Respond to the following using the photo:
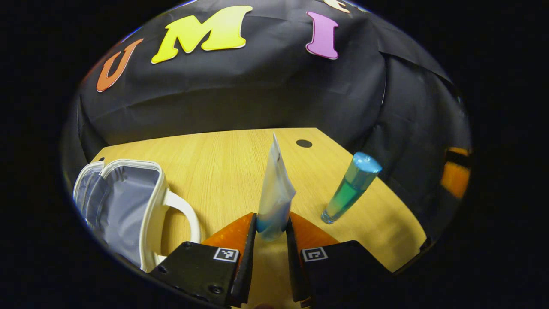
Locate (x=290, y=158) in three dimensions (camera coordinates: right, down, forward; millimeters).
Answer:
(47, 2, 356)

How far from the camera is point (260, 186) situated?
26.1cm

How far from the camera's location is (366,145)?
556mm

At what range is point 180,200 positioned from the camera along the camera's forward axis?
0.534ft

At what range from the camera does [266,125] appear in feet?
1.679

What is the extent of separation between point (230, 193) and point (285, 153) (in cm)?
19.6

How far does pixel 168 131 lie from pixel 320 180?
0.538 m

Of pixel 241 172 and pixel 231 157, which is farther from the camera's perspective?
pixel 231 157

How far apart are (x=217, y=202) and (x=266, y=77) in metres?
0.431

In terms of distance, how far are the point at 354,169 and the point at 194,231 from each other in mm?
203

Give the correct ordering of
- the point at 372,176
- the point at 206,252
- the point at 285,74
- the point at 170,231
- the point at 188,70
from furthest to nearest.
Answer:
the point at 285,74 > the point at 188,70 > the point at 170,231 > the point at 372,176 > the point at 206,252

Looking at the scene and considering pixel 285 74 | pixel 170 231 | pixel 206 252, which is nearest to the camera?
pixel 206 252

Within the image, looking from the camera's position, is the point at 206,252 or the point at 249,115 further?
the point at 249,115

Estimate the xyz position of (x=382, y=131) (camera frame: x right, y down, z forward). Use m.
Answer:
(0.504, -0.132, 0.473)

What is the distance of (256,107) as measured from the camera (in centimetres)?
45.1

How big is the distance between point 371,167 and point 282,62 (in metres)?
0.451

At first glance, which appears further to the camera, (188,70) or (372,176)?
(188,70)

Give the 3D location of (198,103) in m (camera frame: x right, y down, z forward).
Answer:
(-0.248, -0.205, 0.376)

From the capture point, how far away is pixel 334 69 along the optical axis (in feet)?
1.334

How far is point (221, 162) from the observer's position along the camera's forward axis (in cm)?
31.7

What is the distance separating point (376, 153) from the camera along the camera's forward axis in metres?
0.532

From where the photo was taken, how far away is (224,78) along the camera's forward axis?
348mm

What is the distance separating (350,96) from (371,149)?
0.293m
